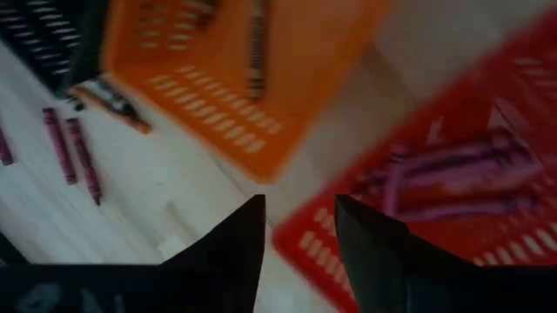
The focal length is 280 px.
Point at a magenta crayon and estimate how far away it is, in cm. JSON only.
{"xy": [49, 113], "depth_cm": 26.9}
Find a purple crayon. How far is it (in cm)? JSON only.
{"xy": [496, 207], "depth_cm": 16.1}
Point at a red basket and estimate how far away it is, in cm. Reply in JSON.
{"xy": [501, 96], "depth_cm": 14.3}
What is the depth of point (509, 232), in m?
0.162
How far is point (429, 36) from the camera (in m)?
0.146
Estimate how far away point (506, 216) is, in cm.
16.1
